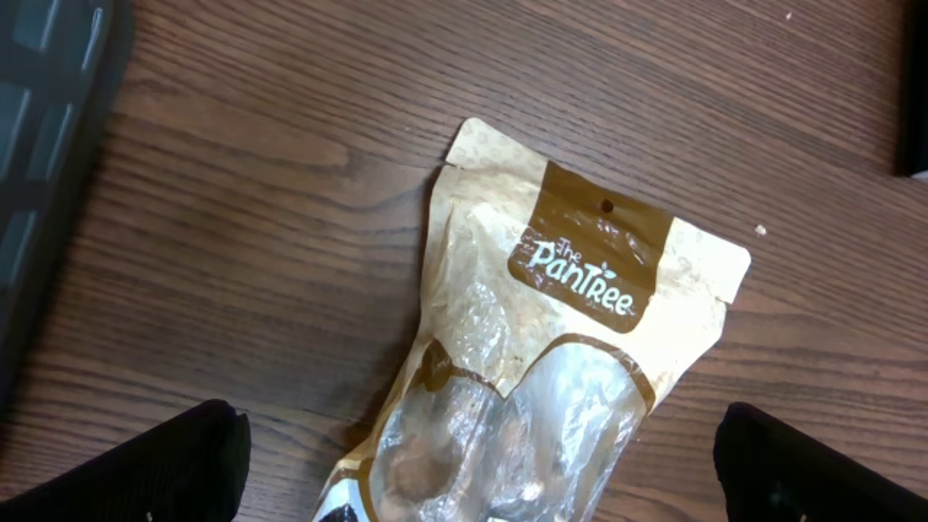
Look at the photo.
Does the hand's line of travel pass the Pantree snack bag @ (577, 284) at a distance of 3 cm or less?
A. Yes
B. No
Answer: B
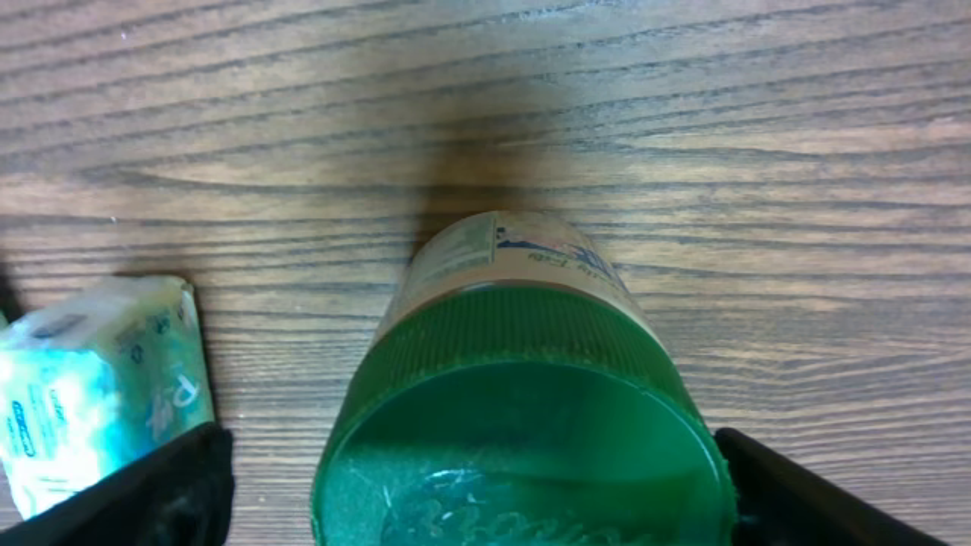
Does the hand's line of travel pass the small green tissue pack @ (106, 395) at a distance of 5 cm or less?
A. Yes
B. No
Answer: B
